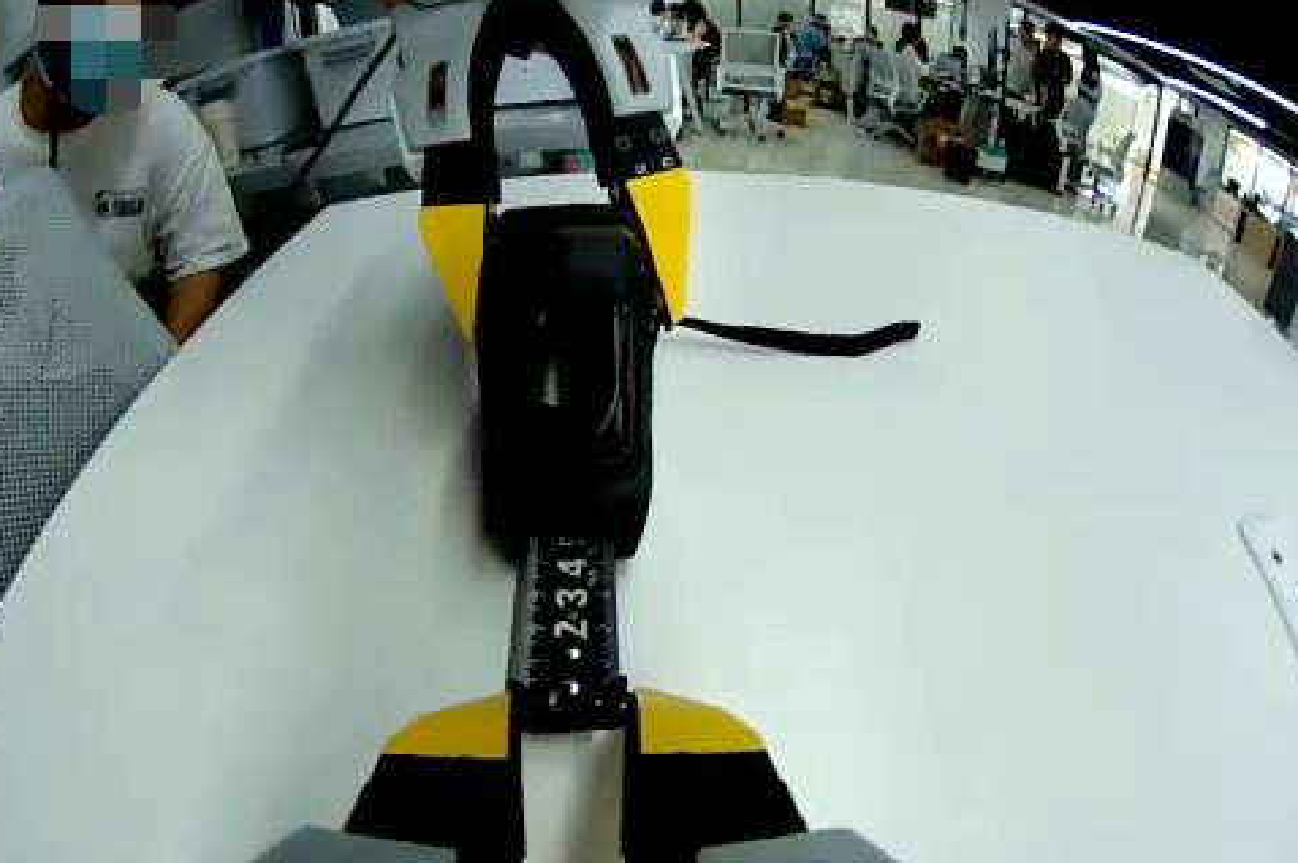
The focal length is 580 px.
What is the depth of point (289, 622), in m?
0.150
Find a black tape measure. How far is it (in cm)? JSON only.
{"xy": [566, 679], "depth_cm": 12.1}
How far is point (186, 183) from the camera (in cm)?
71.5
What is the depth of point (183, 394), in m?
0.251
